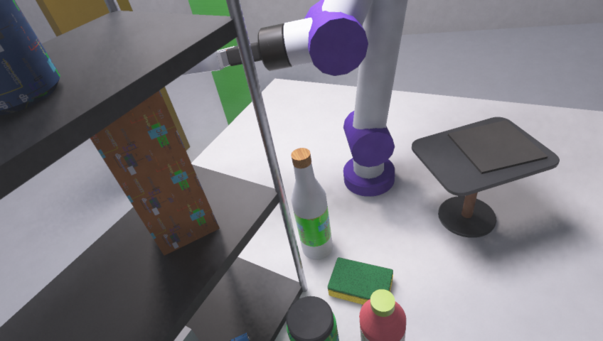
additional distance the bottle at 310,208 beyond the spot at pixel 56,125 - 37.0 cm
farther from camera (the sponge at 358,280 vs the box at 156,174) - The sponge
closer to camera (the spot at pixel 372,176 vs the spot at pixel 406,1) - The spot at pixel 406,1
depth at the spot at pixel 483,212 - 71.3 cm
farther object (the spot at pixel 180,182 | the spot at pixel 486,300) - The spot at pixel 486,300
